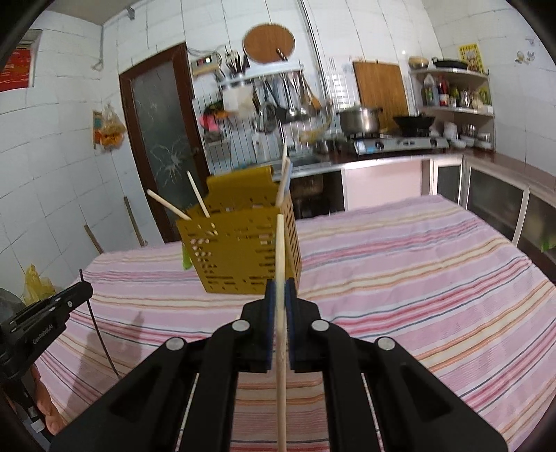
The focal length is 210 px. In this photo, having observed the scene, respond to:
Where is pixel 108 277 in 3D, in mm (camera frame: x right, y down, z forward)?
(-425, 123, 398)

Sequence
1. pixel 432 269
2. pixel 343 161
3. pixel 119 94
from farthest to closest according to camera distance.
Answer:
pixel 119 94 → pixel 343 161 → pixel 432 269

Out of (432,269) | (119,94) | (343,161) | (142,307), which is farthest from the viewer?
(119,94)

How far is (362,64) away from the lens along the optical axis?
1.178 meters

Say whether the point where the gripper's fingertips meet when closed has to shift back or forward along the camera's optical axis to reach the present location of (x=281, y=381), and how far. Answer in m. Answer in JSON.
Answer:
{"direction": "back", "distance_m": 0.035}

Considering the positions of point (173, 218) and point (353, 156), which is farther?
point (173, 218)

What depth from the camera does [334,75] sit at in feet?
4.043

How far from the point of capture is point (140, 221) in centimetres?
167.4

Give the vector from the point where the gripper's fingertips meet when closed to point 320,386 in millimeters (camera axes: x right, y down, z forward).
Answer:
(38, 114, 31)

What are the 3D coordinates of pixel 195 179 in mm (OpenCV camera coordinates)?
(-654, -380, 1561)

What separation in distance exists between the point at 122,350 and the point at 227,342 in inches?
11.75

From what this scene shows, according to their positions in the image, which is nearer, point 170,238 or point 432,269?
point 432,269

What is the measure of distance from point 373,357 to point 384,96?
5.902 ft

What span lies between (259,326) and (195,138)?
1634mm

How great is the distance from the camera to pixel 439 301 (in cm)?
19.9

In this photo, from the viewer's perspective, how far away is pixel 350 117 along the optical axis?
1.056 meters

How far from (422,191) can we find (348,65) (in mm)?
1062

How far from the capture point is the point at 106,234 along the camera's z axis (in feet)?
4.142

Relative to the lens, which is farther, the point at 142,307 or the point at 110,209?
the point at 110,209

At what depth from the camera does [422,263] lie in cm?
26.9

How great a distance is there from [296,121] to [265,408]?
1439 millimetres

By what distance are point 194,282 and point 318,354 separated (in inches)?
13.13

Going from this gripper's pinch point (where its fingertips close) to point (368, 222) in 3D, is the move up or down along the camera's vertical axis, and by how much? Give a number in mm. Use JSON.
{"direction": "up", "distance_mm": 48}

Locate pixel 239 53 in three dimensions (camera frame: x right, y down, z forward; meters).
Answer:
(-0.277, -1.248, 1.126)

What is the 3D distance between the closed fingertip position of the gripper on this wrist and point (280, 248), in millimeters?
28

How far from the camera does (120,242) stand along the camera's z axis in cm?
142.5

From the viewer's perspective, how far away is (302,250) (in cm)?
37.7
